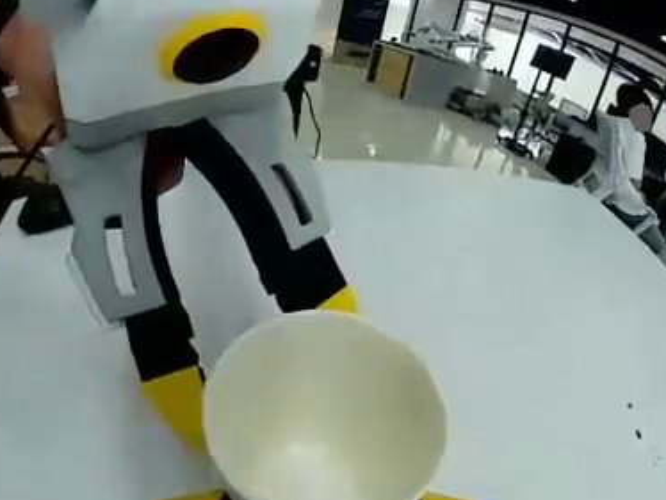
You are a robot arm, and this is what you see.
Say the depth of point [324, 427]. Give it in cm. approximately 11.8cm
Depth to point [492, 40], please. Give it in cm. approximately 476.0cm
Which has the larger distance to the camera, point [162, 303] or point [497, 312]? point [497, 312]
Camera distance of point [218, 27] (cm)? approximately 7.8cm
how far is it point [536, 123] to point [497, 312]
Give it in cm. approximately 500.6cm
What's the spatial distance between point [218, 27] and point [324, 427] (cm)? approximately 12.6cm
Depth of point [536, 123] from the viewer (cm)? approximately 426.0cm
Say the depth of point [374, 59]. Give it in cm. approximately 458.5cm
